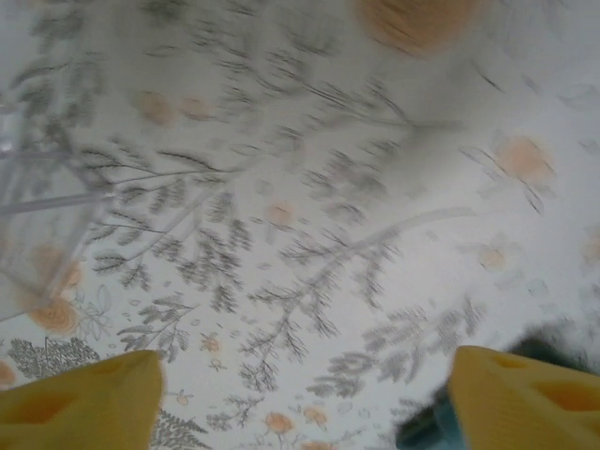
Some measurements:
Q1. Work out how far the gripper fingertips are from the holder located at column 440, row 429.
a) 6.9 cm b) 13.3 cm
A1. b) 13.3 cm

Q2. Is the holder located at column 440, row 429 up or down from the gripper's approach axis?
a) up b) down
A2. b) down

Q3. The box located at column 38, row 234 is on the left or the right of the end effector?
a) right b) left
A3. b) left

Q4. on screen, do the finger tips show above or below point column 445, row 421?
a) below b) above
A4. b) above

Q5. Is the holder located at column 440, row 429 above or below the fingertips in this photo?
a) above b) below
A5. b) below

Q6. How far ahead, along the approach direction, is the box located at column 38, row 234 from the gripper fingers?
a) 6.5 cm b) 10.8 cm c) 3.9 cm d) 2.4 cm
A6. b) 10.8 cm

